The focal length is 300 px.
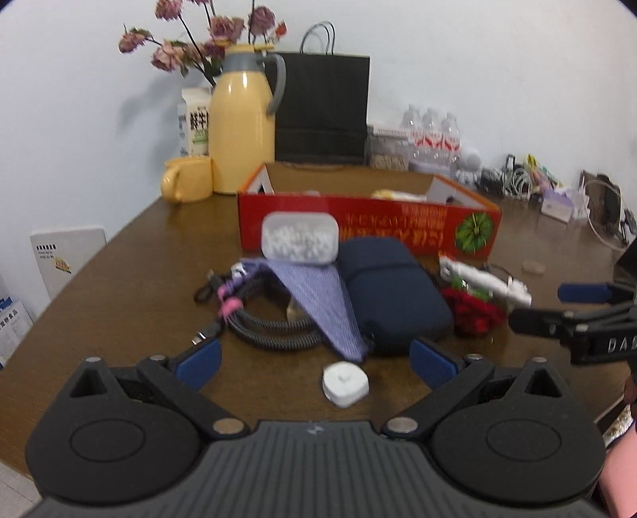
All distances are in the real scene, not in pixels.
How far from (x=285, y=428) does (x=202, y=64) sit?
2.491 ft

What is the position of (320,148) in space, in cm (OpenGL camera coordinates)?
(1.1, 28.6, -68.7)

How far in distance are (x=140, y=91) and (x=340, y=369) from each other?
90.1 centimetres

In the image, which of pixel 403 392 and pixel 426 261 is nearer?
pixel 403 392

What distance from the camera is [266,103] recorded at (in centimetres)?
51.4

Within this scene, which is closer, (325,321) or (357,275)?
(325,321)

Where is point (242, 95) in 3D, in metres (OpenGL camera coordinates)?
(-0.140, 0.325, -0.488)

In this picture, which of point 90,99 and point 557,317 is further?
point 90,99

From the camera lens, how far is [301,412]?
0.164 m

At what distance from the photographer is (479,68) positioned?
27.18 inches

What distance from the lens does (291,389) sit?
179 millimetres

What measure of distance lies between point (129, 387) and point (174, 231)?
14.44 inches

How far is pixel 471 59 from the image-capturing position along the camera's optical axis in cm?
67.8

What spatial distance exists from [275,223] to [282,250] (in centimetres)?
2.3

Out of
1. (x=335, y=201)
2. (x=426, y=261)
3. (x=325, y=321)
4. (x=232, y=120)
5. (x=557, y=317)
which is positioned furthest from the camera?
(x=232, y=120)

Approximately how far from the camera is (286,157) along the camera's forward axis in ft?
2.259

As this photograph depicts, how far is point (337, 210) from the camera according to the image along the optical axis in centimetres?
32.2

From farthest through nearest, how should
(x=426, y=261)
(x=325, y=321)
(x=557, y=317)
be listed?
(x=426, y=261)
(x=325, y=321)
(x=557, y=317)

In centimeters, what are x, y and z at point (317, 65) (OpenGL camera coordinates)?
(0.4, 48.1, -59.5)

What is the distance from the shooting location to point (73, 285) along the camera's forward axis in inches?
10.16

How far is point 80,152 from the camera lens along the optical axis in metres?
0.683

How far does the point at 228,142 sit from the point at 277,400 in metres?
0.500

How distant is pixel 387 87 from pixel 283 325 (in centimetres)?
79.1
